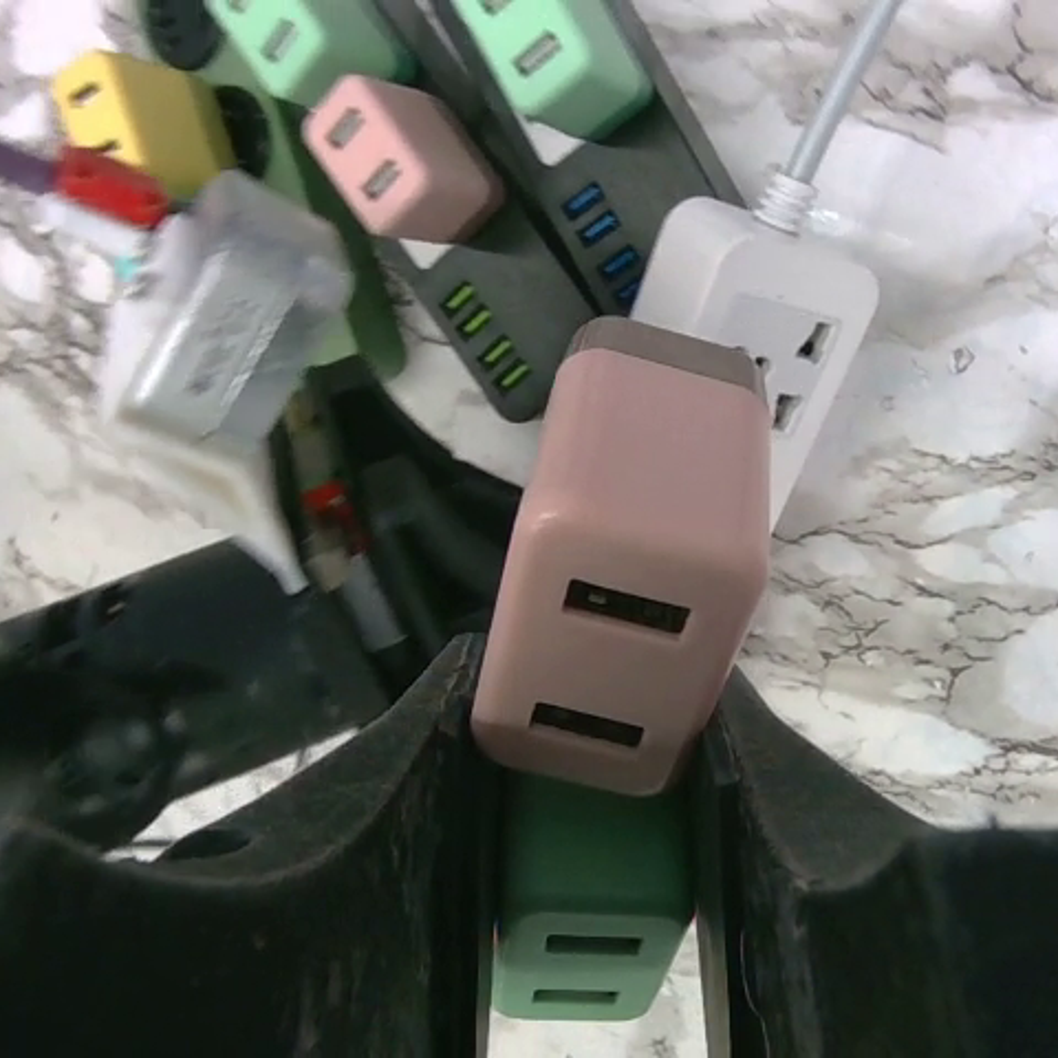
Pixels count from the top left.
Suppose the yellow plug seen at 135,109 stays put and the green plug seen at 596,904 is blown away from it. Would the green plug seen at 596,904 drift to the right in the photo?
Yes
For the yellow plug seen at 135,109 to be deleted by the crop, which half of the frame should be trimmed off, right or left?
Left
